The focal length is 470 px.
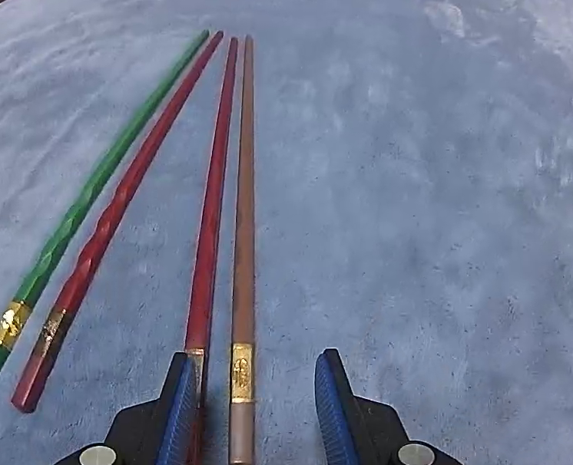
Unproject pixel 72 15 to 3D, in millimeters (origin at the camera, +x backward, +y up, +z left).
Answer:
(-328, 178, 169)

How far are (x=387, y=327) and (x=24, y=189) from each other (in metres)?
0.175

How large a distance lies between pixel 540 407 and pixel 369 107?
0.155 metres

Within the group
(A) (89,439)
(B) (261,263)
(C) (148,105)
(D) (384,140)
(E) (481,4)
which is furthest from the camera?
(E) (481,4)

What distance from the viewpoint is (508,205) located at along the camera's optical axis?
0.596 ft

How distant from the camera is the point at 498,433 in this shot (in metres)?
0.127

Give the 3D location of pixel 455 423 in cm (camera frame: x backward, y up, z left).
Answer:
(-13.1, -5.8, -5.3)

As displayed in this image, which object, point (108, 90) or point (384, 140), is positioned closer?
point (384, 140)

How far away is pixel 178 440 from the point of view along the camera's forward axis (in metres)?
0.091

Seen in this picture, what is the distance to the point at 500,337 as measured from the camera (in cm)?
14.7

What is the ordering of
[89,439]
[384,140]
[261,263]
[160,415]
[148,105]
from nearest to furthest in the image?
[160,415], [89,439], [261,263], [384,140], [148,105]

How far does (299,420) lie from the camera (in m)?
0.136

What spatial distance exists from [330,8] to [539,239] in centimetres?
20.9

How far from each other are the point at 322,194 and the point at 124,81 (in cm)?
14.3

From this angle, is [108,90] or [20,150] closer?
[20,150]

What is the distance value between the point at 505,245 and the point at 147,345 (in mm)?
136

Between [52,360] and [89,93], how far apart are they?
0.535 feet

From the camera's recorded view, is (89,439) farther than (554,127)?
No

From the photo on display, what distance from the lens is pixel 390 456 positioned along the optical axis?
0.080m

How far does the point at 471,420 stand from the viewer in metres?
0.131

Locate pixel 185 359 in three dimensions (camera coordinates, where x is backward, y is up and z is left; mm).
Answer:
(-115, -32, 25)

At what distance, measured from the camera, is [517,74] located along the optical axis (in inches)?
9.50

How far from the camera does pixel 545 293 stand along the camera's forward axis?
156 mm
